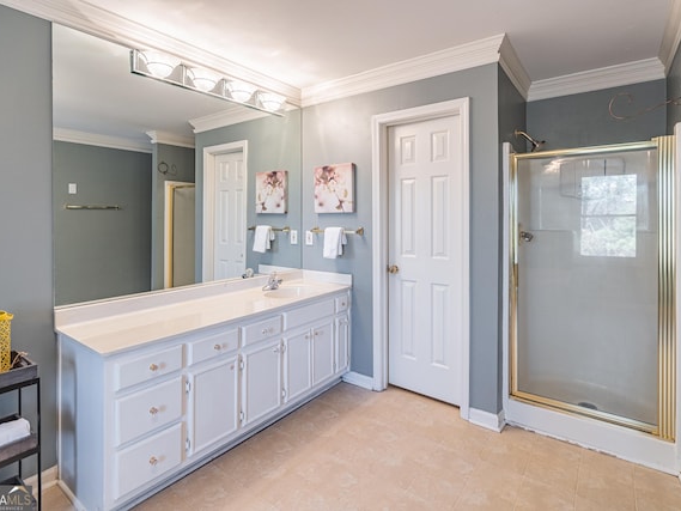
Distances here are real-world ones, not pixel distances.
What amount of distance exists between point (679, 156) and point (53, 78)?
3.19 metres

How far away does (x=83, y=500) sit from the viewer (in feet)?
5.69

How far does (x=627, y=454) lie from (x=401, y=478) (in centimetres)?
132

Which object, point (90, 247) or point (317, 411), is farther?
point (317, 411)

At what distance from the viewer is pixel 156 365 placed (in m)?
1.75

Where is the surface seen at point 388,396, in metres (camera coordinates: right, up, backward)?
(0.36, -1.07, -2.94)

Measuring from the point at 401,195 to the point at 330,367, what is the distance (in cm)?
141

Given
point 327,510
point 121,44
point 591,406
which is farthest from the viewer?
point 591,406

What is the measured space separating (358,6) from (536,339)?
2.40m

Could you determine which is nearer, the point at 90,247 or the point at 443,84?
the point at 90,247

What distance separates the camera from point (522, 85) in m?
2.93

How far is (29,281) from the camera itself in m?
1.82

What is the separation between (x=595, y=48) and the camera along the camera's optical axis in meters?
2.50

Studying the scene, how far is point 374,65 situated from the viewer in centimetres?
275

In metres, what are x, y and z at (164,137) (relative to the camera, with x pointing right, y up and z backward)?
(-1.10, 0.74, -2.41)

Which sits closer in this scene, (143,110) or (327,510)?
(327,510)

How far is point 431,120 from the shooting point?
2781 millimetres

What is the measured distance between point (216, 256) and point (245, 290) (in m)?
0.36

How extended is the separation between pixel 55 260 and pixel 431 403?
8.22 ft

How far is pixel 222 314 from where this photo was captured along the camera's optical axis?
2206mm

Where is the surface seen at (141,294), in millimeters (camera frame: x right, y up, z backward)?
(-1168, -232, -2266)

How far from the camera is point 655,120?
279cm

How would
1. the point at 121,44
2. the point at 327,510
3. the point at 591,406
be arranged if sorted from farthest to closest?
the point at 591,406, the point at 121,44, the point at 327,510
